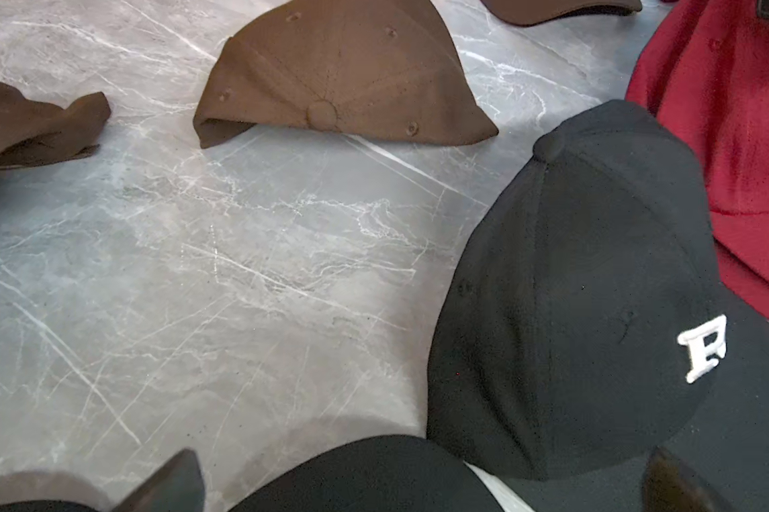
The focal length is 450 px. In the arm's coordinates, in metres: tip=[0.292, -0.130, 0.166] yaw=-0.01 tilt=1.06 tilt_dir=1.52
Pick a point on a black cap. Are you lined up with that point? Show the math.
Black cap: at (600, 355)
Where the gripper would land, going straight down: (409, 508)
Offset right in the image: about 0.080 m
Offset up in the image: about 0.050 m
Image right, in the arm's axes = (cos(yaw), sin(yaw)) = (cos(-0.01), sin(-0.01)) = (1.000, -0.010)
Image up, in the arm's axes = (-sin(yaw), cos(yaw)) = (0.010, 1.000)
Move = offset right * image right + offset up * image up = 0.080 * (1.000, -0.010) + 0.050 * (0.010, 1.000) = (0.081, 0.049) m
New position = tip + move = (0.292, -0.130) + (0.081, 0.049) = (0.373, -0.081) m
Length of the move = sqrt(0.081^2 + 0.049^2) = 0.095 m
Lined up (within 0.02 m)? 0.095 >= 0.02, so no
